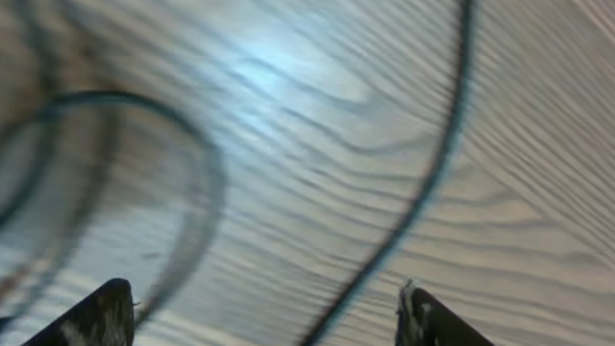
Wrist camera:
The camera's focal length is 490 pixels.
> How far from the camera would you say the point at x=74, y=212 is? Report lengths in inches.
about 6.9 in
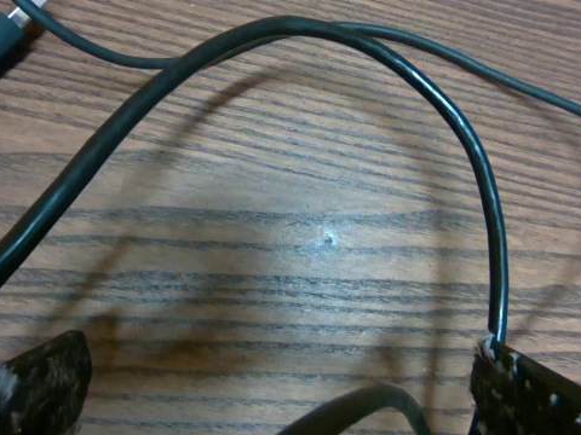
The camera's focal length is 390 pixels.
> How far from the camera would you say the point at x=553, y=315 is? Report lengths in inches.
about 5.5 in
